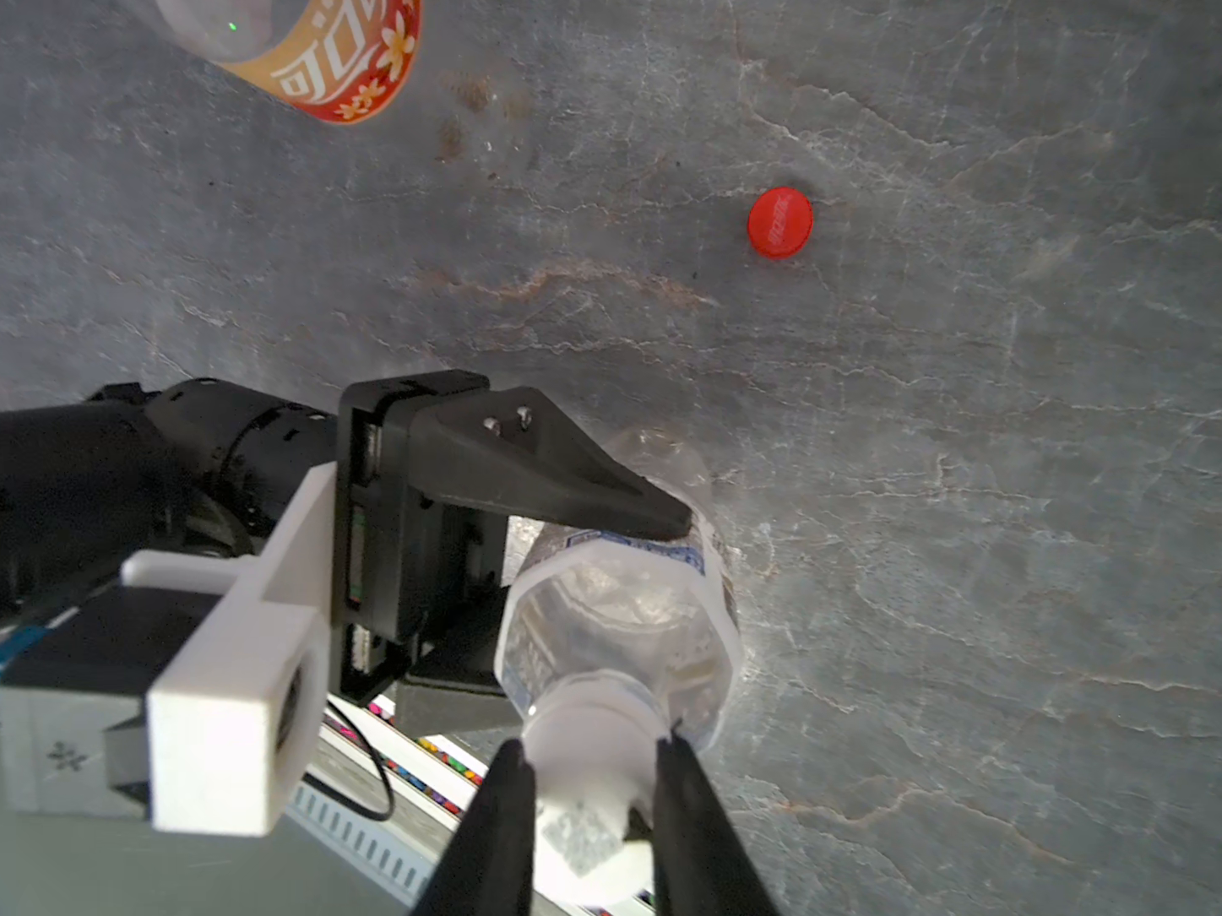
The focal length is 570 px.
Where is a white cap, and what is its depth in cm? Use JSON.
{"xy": [592, 733], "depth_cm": 9.9}
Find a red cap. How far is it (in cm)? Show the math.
Position in the image: (783, 212)
Opposite edges: (748, 222), (812, 222)
Span in pixels = 812 - 748 = 64 px
Actual span ≈ 2.9 cm
Depth = focal length × actual span / span in pixels = 570 × 2.9 / 64 = 25.8 cm
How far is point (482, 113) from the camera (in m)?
0.303
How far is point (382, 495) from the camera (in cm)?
16.6
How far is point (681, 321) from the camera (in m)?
0.292
